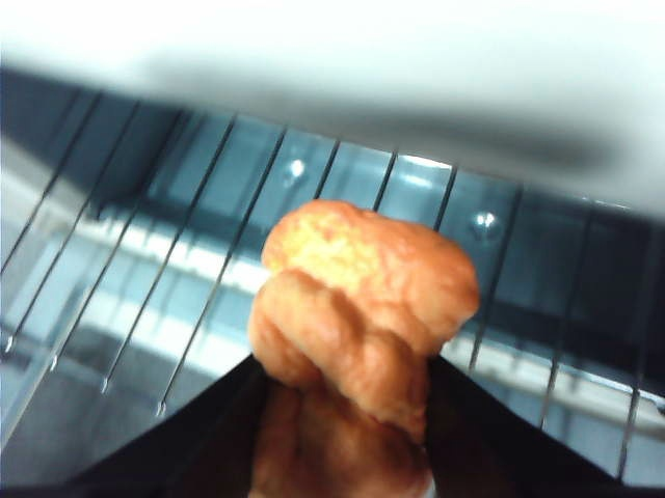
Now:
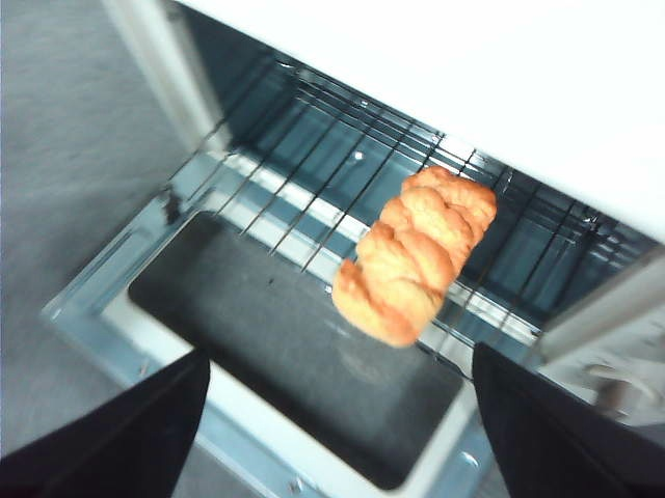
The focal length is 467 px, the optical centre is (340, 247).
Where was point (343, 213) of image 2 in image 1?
hidden
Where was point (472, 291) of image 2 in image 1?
[552, 364]
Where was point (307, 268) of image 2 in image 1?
hidden
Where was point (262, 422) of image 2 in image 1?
out of view
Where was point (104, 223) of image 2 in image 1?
out of view
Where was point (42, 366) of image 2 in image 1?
out of view
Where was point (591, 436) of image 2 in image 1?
on the gripper
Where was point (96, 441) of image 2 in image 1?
on the gripper
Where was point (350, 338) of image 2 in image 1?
hidden
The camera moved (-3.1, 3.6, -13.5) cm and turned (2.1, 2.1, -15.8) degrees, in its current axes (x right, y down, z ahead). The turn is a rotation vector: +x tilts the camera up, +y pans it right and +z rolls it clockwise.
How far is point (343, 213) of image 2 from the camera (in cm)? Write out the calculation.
Same point in image 1: hidden, so can't triangulate
Depth by eye ≈ 35.4 cm
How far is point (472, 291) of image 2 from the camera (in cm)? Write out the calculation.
Same point in image 1: (552, 364)
Lens distortion: small
Corrected for the turn = (552, 364) rotated by (-2.1, -2.1, 15.8) degrees = (492, 431)
Shift in y = 431 - 291 = 140 px
Pixels from centre = 431 - 247 = 184 px
Depth = (focal length · move down - pixels from centre · move ahead) / shift = (467 · 3.6 - 184 · (-13.5)) / 140 = (1681.2 - (-2484)) / 140 = 4165.2 / 140 = 29.8 cm
